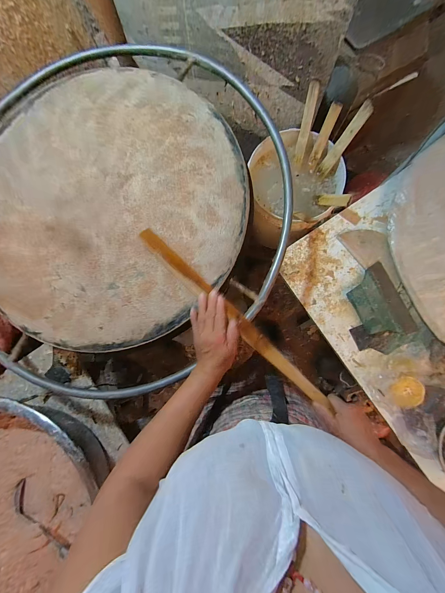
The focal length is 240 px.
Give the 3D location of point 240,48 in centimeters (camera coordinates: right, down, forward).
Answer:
(5.0, -69.9, 66.7)

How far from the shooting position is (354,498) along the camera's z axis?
0.220 m

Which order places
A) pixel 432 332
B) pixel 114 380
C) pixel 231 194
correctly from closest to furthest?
pixel 231 194, pixel 432 332, pixel 114 380

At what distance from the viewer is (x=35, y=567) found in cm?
59.5

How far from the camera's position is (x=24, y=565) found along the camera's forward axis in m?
0.598

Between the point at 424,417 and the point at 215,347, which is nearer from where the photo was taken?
the point at 215,347

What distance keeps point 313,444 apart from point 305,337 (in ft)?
3.509

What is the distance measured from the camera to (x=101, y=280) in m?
0.504

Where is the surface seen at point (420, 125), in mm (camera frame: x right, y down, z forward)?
(993, -857, 1185)

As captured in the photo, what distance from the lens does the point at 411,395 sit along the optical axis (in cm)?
57.3

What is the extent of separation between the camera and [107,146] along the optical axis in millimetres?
530

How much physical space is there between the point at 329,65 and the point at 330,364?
1.165 metres

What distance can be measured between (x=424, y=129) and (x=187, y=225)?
1.431m

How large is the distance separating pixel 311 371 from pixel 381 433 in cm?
38.7

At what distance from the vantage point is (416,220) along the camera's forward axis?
61.6 cm

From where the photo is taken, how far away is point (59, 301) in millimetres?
508

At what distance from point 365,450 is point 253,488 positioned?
0.297 meters

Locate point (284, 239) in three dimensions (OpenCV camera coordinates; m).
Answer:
(0.132, -0.120, 0.499)

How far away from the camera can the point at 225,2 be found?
0.586m

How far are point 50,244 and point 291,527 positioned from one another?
2.051 ft

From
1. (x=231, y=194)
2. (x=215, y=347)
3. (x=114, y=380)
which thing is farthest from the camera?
(x=114, y=380)

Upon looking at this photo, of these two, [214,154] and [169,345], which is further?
[169,345]

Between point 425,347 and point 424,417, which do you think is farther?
point 425,347
